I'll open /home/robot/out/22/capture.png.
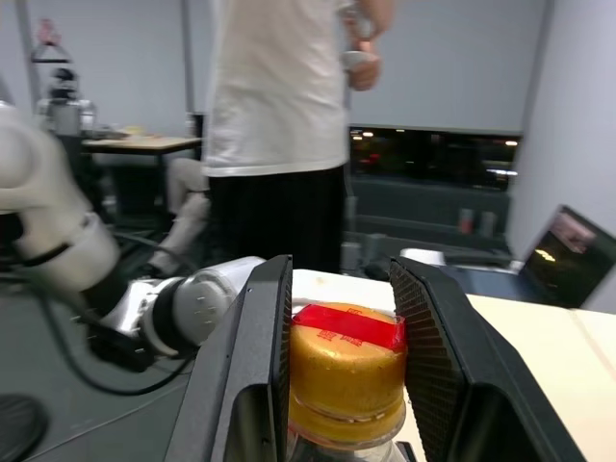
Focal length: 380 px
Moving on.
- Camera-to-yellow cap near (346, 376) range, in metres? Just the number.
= 0.076
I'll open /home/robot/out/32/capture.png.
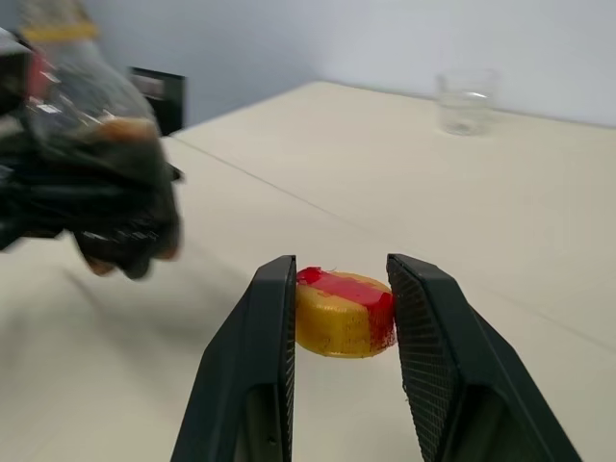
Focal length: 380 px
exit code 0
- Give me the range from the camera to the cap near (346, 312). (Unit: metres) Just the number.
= 0.087
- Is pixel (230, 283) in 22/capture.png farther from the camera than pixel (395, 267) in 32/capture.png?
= yes
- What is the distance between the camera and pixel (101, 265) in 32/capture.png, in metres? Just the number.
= 0.229
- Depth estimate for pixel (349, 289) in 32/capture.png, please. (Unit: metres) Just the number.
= 0.097
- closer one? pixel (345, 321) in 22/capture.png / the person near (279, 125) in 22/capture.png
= pixel (345, 321) in 22/capture.png
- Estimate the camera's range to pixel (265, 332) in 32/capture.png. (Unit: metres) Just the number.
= 0.066
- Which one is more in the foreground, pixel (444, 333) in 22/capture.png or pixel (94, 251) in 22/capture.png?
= pixel (444, 333) in 22/capture.png
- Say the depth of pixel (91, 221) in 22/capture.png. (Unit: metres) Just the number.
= 0.300
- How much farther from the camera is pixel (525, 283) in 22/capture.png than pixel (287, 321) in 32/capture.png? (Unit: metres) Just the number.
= 0.921
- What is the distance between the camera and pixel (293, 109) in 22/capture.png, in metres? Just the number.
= 0.845
